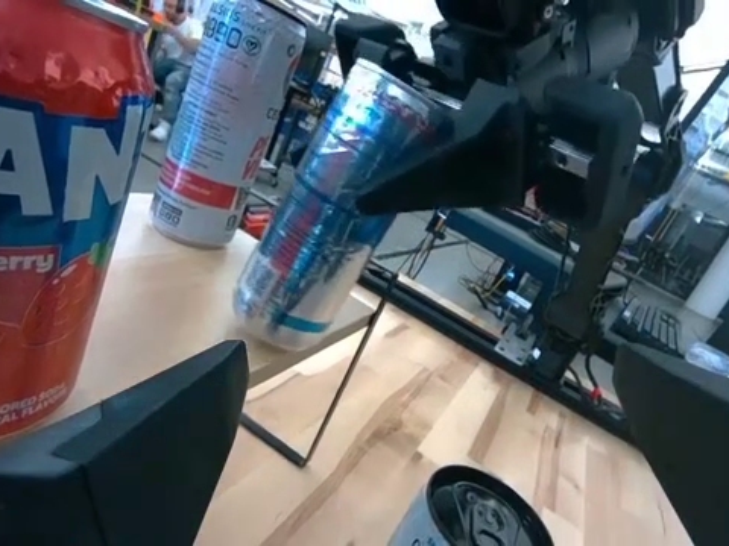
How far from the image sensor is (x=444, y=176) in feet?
0.712

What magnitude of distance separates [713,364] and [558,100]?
3.274 feet

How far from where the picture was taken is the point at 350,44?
278mm

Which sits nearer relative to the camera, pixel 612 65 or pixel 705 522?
pixel 705 522

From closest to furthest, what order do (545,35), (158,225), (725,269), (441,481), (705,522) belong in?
(705,522) → (441,481) → (545,35) → (158,225) → (725,269)

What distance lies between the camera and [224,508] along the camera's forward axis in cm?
33.9

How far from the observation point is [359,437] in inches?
18.36

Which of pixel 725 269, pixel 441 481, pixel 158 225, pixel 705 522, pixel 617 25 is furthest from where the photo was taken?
pixel 725 269

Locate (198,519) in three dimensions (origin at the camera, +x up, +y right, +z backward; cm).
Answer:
(-4.4, -2.9, -8.7)

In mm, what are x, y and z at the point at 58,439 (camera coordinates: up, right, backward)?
(-22, -40, -65)

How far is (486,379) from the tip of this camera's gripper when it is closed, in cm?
63.1

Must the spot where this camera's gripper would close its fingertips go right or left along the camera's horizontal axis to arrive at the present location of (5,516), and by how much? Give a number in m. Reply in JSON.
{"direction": "left", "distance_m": 0.050}

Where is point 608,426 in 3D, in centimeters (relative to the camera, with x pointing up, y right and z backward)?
(-22.8, 36.1, -70.6)

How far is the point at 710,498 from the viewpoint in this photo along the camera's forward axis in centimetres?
7.7

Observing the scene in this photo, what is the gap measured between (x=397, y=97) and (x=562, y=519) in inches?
17.78

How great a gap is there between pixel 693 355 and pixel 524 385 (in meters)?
0.478

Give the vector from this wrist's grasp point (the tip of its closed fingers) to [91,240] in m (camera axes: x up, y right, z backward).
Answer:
(0.029, -0.089, -0.027)

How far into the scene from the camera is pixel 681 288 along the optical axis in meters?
4.412

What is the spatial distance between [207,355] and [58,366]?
0.079 metres

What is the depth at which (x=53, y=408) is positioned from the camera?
15.7 centimetres

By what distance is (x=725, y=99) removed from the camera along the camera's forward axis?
0.971 metres

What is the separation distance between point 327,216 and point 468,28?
0.393 ft

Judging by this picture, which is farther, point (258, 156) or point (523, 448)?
point (523, 448)

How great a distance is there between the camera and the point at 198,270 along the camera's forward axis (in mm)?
301

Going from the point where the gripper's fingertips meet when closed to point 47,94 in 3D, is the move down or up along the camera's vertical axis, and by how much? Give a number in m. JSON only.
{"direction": "up", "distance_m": 0.059}

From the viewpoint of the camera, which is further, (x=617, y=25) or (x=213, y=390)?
(x=617, y=25)

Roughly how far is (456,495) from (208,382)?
143mm
